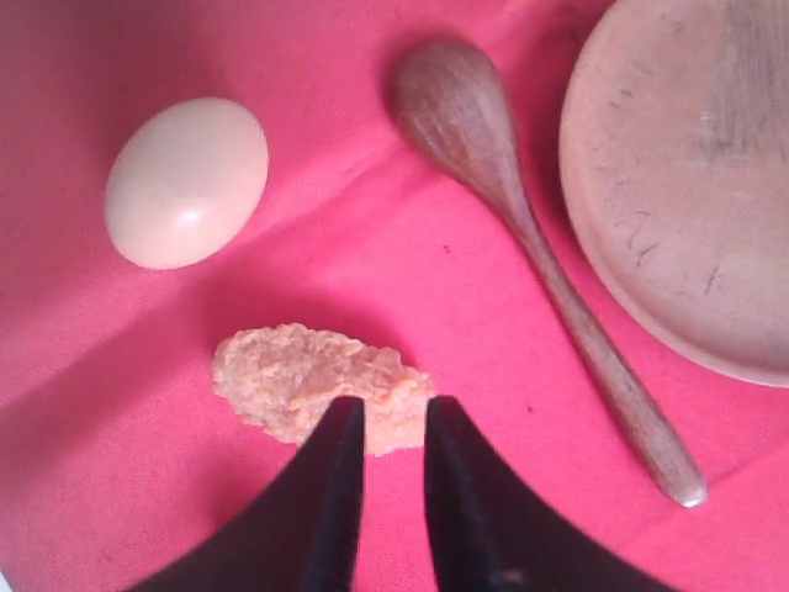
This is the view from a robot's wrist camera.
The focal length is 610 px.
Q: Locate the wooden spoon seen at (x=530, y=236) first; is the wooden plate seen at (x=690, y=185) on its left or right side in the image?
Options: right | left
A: right
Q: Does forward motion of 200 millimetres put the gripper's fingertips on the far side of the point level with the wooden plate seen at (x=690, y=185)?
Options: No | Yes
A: Yes
